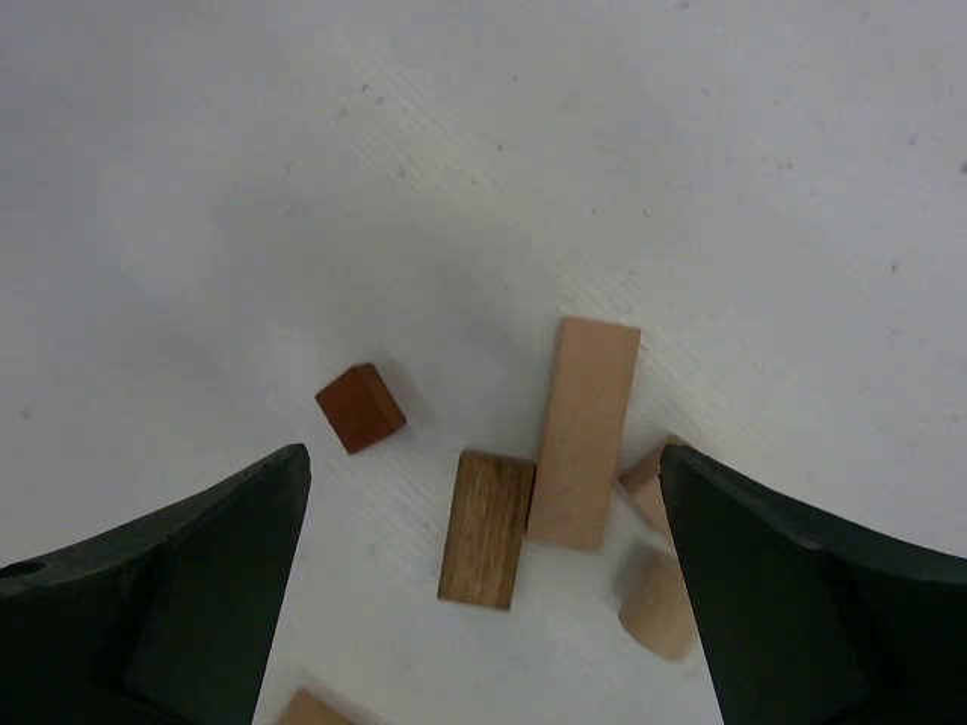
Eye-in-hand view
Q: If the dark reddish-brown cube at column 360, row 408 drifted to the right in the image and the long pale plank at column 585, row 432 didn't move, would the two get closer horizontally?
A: yes
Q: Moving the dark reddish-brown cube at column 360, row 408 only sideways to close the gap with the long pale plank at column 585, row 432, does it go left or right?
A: right
